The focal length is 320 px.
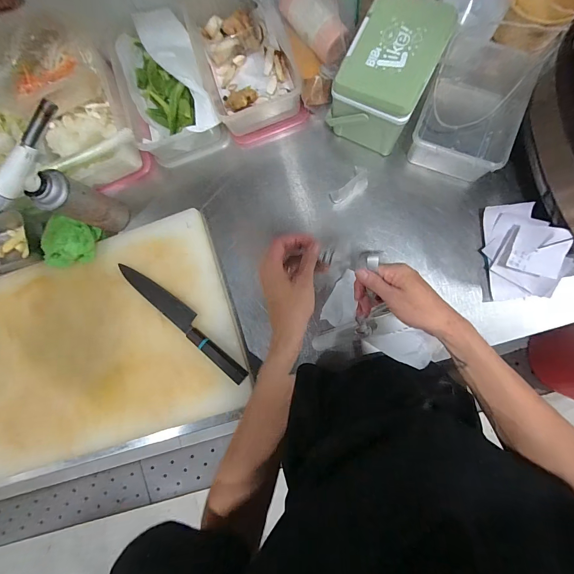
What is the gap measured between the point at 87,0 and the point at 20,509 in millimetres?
2003

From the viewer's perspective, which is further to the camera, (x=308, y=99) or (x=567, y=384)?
(x=567, y=384)

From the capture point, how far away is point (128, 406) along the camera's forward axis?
24.10 inches

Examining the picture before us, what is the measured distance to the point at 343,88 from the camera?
19.21 inches

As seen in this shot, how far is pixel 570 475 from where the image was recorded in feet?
1.016

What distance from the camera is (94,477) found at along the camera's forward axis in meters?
1.447

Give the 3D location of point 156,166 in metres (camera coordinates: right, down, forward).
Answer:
(-0.272, -0.251, 0.675)

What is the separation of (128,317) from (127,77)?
479mm

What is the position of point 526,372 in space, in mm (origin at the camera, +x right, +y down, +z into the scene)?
(993, 355, 1277)

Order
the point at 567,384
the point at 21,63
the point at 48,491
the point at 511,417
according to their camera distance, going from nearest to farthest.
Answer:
the point at 511,417
the point at 21,63
the point at 567,384
the point at 48,491

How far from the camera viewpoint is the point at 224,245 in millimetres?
637

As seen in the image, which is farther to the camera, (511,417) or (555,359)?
(555,359)

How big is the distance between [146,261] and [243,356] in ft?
0.876

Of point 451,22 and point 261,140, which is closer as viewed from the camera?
point 451,22

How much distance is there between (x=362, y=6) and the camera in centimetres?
55.1

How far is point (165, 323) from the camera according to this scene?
0.622 m

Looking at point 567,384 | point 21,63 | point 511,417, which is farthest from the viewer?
point 567,384

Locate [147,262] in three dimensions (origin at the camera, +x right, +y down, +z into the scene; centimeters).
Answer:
(-27.3, -4.8, 63.1)

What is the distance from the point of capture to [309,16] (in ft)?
1.718

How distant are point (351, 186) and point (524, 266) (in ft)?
1.040

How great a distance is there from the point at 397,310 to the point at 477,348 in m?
0.100

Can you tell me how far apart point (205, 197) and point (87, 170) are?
0.766 ft

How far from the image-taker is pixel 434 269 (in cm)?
58.5
